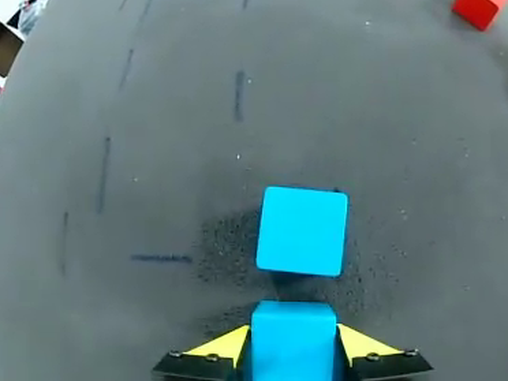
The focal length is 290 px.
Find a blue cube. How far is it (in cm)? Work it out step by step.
Position in the image: (301, 241)
Opposite edges: (259, 227), (345, 235)
Span in the image = sqrt((345 - 259)^2 + (235 - 227)^2) = 86 px
Actual span ≈ 3.0 cm
Depth = focal length * actual span / span in the image = 290 * 3.0 / 86 = 10.1 cm
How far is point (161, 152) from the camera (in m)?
0.14
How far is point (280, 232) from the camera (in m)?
0.10
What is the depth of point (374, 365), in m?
0.07
